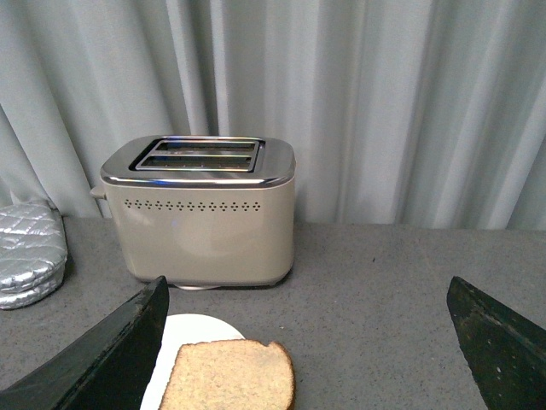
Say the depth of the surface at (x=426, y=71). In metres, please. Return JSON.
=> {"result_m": 0.524}
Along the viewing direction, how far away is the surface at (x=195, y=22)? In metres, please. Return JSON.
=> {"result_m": 0.527}
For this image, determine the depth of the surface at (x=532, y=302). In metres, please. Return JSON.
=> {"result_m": 0.474}
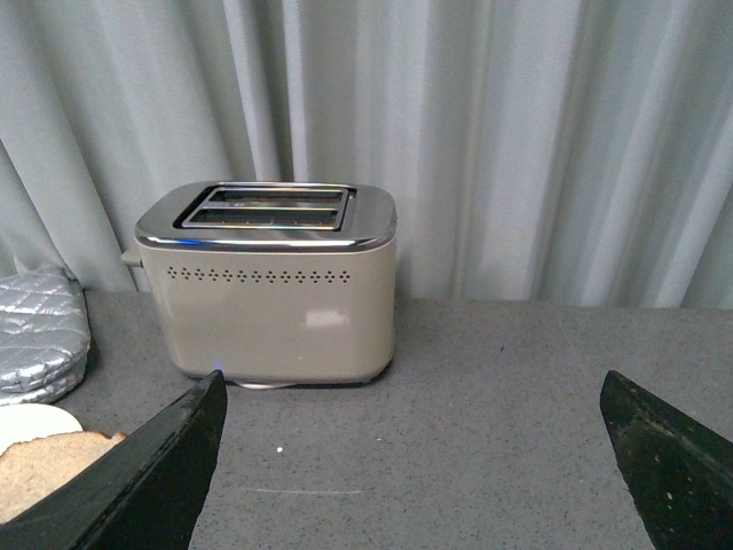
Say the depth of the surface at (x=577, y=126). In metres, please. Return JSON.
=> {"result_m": 0.563}
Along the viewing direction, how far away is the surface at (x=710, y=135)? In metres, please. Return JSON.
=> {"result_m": 0.531}
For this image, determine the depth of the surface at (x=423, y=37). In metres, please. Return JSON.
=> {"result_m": 0.489}
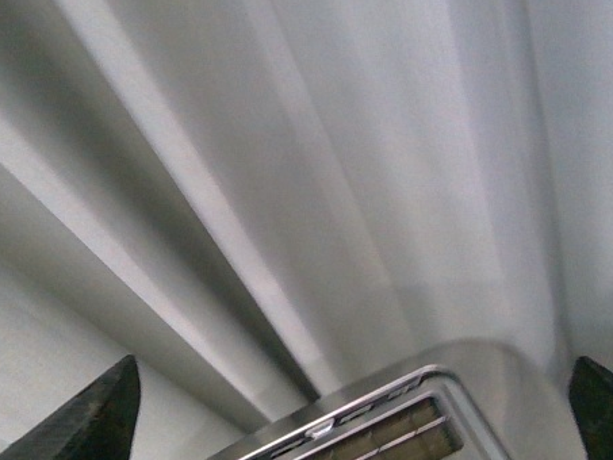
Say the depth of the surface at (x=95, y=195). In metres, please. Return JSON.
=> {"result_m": 0.285}
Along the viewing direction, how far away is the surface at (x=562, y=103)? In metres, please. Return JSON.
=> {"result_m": 0.365}
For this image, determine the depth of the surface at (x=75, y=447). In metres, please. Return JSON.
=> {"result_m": 0.074}
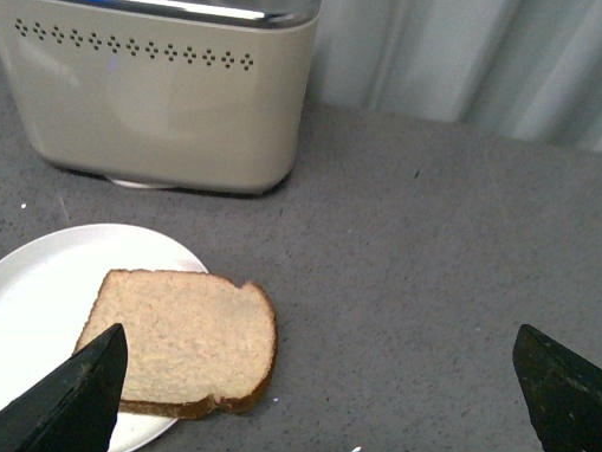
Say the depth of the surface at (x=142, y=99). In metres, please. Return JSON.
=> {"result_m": 0.357}
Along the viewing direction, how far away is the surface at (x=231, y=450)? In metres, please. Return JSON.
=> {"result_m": 0.297}
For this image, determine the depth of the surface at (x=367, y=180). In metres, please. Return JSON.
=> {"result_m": 0.492}
